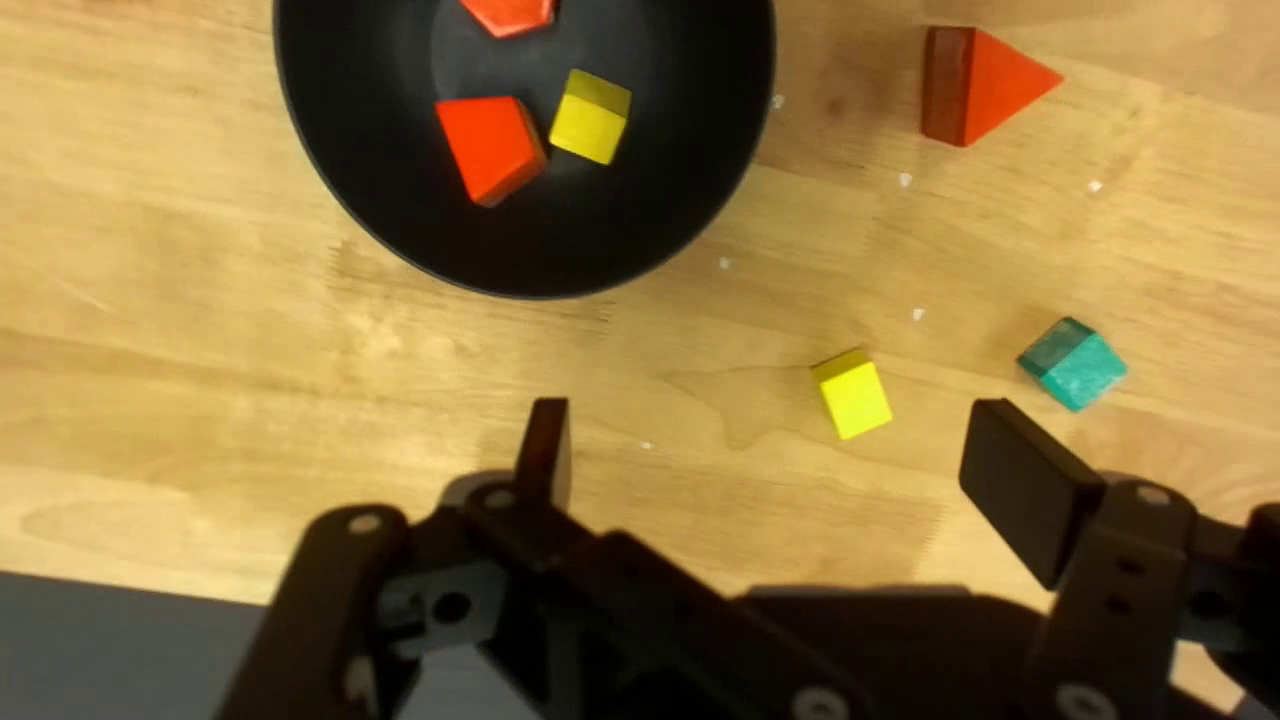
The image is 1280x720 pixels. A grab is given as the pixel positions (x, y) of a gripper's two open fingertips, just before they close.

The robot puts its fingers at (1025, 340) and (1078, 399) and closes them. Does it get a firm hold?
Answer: Yes

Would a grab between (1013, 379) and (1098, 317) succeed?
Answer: Yes

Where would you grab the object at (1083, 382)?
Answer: [[1029, 403], [1116, 330]]

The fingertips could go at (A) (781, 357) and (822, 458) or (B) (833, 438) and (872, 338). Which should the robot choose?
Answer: B

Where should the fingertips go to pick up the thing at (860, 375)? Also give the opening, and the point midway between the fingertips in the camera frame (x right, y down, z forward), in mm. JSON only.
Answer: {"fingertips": [[803, 409], [893, 372]], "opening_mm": 50, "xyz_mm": [107, 14, 385]}

